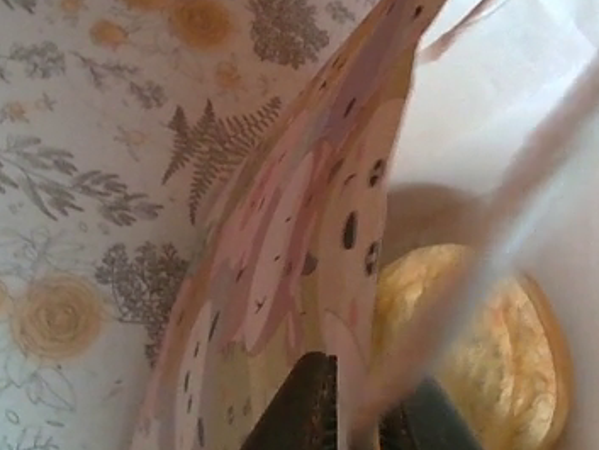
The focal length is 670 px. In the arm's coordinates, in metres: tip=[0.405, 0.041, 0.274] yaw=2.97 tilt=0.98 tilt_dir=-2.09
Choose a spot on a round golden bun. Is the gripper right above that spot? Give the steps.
Round golden bun: at (491, 345)
Spot straight below the gripper: (103, 436)
Offset right in the picture: about 0.104 m
Offset up in the picture: about 0.027 m
Picture right, in the arm's axes = (cos(yaw), sin(yaw)) = (cos(2.97), sin(2.97)) = (-0.985, 0.171)
Picture up, in the arm's axes = (-sin(yaw), cos(yaw)) = (-0.171, -0.985)
Move = offset right * picture right + offset up * picture up = 0.104 * (-0.985, 0.171) + 0.027 * (-0.171, -0.985) = (-0.107, -0.009) m
Target = tip + move = (0.405, 0.041) + (-0.107, -0.009) = (0.298, 0.032) m
Distance to move = sqrt((-0.107)^2 + (-0.009)^2) = 0.107 m
Lined up (within 0.02 m)? 0.107 >= 0.02, so no
